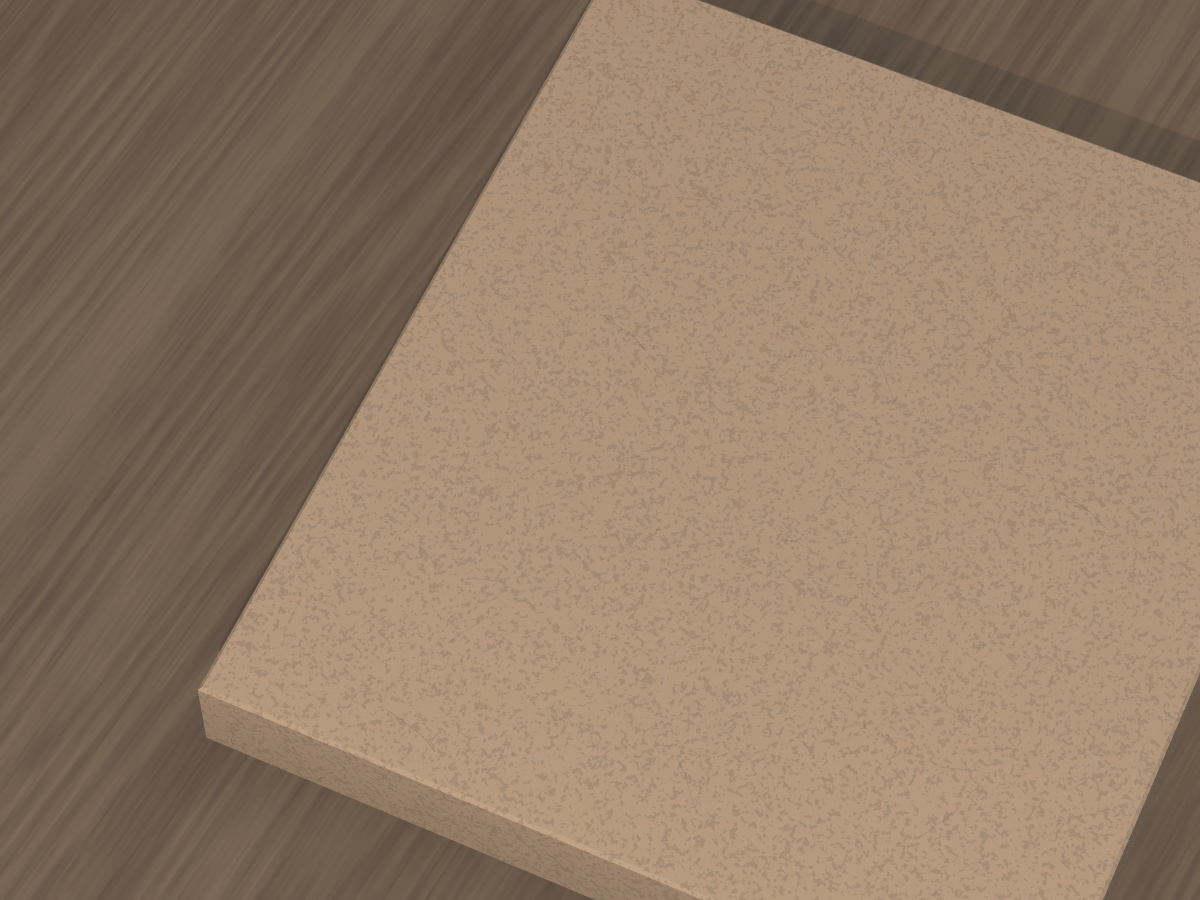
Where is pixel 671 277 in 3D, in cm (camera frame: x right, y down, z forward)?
(1.6, -3.8, 89.1)

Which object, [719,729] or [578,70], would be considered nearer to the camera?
[719,729]

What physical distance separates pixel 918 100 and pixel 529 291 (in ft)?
0.334

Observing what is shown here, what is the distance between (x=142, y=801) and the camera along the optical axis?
851mm

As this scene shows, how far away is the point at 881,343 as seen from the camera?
0.882 metres

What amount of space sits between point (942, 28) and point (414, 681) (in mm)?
223

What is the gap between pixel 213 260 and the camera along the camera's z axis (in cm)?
92.1

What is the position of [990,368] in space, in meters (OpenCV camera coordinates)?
(0.085, -0.018, 0.879)

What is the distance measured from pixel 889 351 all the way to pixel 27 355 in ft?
0.636

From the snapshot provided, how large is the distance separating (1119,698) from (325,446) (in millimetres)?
186

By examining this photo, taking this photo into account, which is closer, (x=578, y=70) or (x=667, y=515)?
(x=667, y=515)

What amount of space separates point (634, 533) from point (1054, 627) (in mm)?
91

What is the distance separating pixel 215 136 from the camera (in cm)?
93.8

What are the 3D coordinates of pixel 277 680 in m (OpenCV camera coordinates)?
(-0.067, 0.048, 0.839)

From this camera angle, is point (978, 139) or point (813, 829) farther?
point (978, 139)

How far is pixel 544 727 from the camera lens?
83.4 centimetres

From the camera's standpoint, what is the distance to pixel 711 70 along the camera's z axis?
92.0 cm

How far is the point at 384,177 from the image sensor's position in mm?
933

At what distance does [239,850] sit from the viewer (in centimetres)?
84.5

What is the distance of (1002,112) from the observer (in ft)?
2.998

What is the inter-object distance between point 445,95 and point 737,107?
2.91 inches
